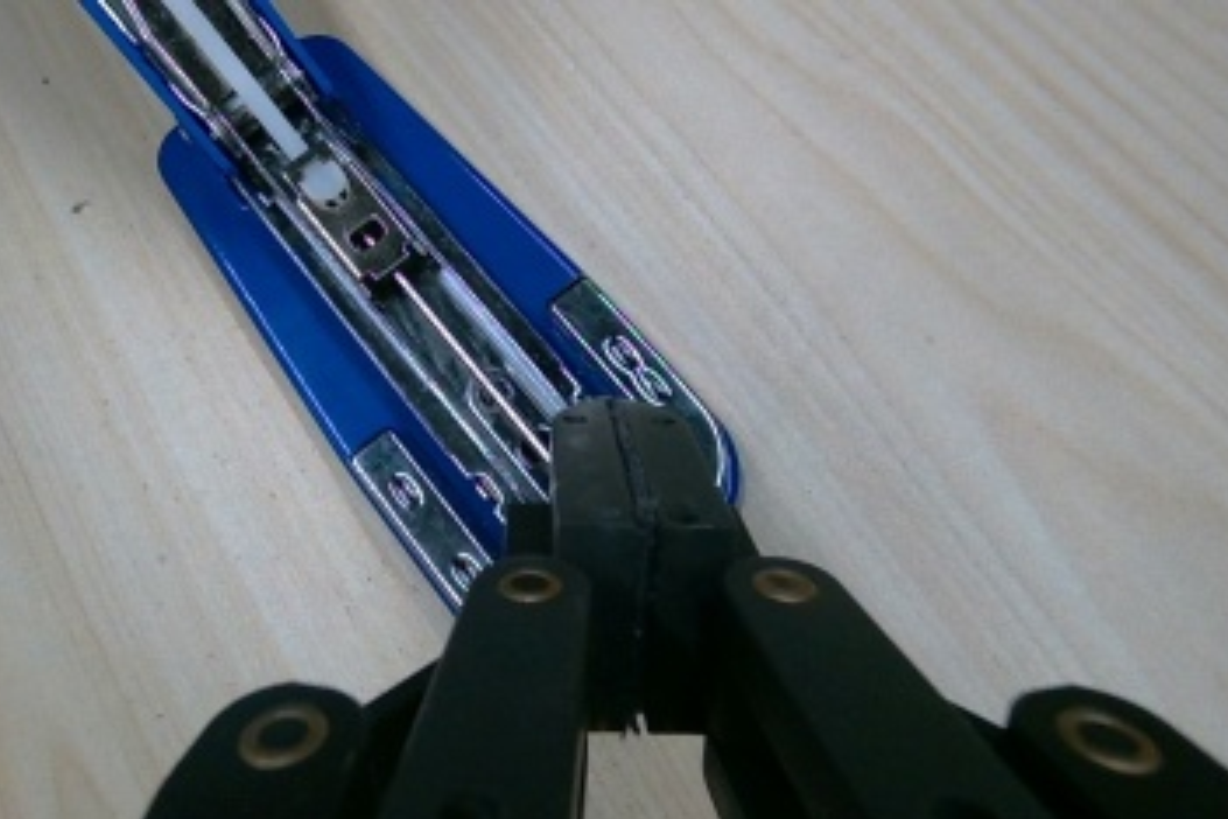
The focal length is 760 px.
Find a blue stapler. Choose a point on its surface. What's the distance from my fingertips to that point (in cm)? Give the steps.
Where the fingertips would meet: pixel (604, 463), depth ≈ 11.2 cm
Blue stapler: pixel (435, 323), depth ≈ 14.5 cm
Forward = object depth − fingertip depth = 14.5 − 11.2 = 3.3 cm
Right of the fingertips ≈ -3.0 cm
Down from the fingertips ≈ -2.5 cm
Distance = √(forward² + right² + down²) = √(3.3² + (-3.0)² + (-2.5)²) = 5.1 cm
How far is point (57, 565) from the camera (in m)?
0.145
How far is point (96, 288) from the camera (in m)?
0.160
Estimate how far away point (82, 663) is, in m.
0.140
